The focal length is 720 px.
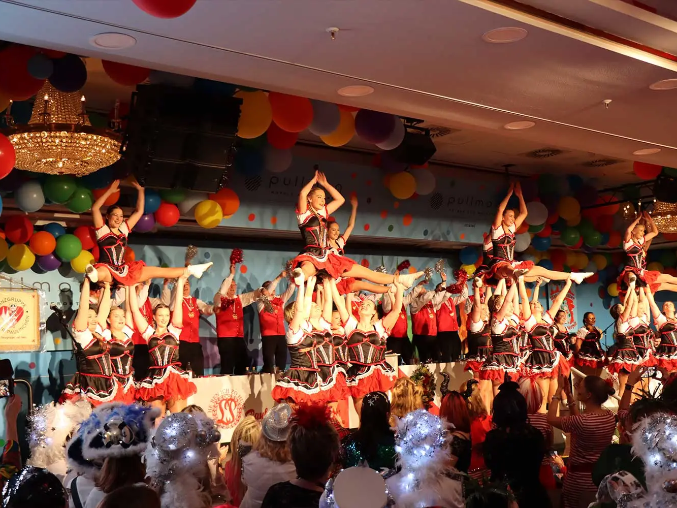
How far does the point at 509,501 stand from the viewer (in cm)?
238

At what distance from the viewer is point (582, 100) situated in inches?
198

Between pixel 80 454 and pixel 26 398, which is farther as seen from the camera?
pixel 26 398

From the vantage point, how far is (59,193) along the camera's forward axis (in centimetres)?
652

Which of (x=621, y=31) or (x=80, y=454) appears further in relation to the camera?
(x=621, y=31)

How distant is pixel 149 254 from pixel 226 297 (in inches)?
59.1

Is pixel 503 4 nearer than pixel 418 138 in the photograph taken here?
Yes

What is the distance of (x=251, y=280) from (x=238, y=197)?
2.23 metres

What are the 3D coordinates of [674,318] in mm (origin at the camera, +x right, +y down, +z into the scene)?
(4653, 890, 10004)

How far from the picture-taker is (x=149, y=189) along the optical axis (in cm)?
719

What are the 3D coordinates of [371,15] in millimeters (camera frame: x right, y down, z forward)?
(161, -1183, 3568)

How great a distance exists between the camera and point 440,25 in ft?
12.2

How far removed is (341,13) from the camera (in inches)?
140

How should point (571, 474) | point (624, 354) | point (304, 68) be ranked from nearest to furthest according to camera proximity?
point (571, 474) → point (304, 68) → point (624, 354)

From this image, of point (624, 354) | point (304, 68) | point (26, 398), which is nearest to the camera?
point (304, 68)

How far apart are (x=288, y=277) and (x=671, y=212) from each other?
5457mm

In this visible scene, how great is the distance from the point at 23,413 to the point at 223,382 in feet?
7.05

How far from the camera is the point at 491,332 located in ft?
27.8

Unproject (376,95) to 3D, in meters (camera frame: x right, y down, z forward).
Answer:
(0.26, -1.08, 4.89)

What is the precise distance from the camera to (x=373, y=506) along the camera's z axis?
2.00 m

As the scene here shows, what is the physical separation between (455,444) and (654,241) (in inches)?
477

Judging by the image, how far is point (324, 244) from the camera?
685cm

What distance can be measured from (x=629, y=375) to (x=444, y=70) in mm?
6455
